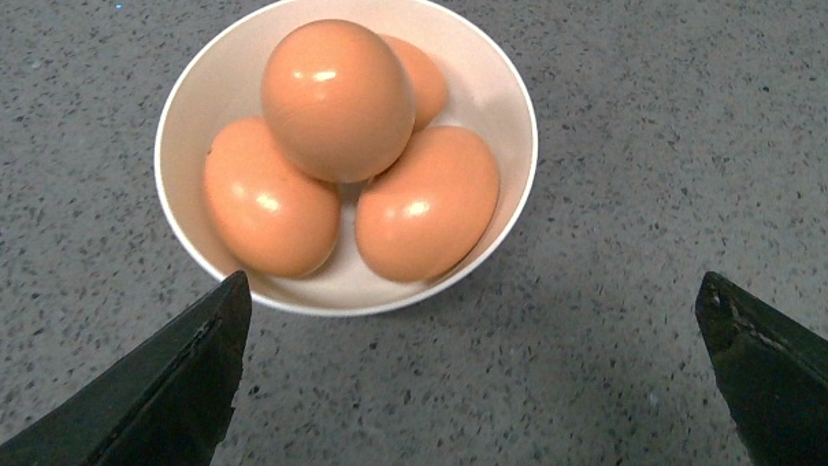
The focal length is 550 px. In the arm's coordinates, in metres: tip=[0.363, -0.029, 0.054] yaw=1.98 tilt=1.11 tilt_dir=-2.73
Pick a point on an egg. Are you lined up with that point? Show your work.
Egg: pixel (275, 215)
Going straight down, the gripper lands at: (439, 389)
Error right in the picture ≈ -0.050 m
Error up in the picture ≈ 0.039 m
Picture right, in the arm's axes = (cos(yaw), sin(yaw)) = (cos(1.98), sin(1.98)) = (-0.398, 0.917)
Picture up, in the arm's axes = (-sin(yaw), cos(yaw)) = (-0.917, -0.398)
Move = error right * picture right + error up * picture up = -0.050 * (-0.398, 0.917) + 0.039 * (-0.917, -0.398) = (-0.016, -0.061) m
Goal = tip + move = (0.363, -0.029) + (-0.016, -0.061) = (0.347, -0.090) m
Distance to move = sqrt((-0.016)^2 + (-0.061)^2) = 0.063 m
Lined up (within 0.02 m)? 0.063 >= 0.02, so no
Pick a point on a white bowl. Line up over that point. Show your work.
White bowl: pixel (215, 92)
Going straight down, the gripper lands at: (439, 389)
Error right in the picture ≈ -0.078 m
Error up in the picture ≈ 0.085 m
Picture right, in the arm's axes = (cos(yaw), sin(yaw)) = (cos(1.98), sin(1.98)) = (-0.398, 0.917)
Picture up, in the arm's axes = (-sin(yaw), cos(yaw)) = (-0.917, -0.398)
Move = error right * picture right + error up * picture up = -0.078 * (-0.398, 0.917) + 0.085 * (-0.917, -0.398) = (-0.047, -0.105) m
Goal = tip + move = (0.363, -0.029) + (-0.047, -0.105) = (0.316, -0.134) m
Distance to move = sqrt((-0.047)^2 + (-0.105)^2) = 0.115 m
Lined up before moving (within 0.02 m)? 0.115 >= 0.02, so no
